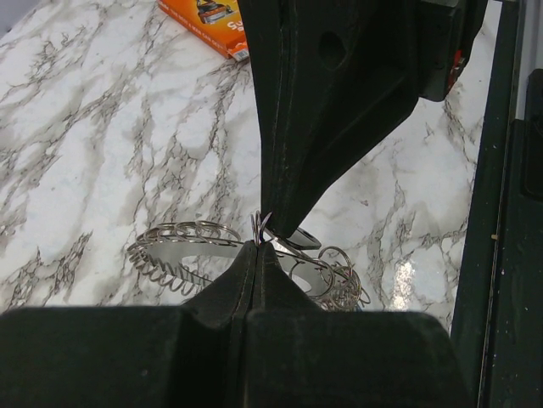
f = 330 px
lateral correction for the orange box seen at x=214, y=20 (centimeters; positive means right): -8.0
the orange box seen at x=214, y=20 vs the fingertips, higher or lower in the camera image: higher
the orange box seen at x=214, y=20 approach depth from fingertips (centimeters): 43.4
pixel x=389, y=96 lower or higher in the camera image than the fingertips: higher
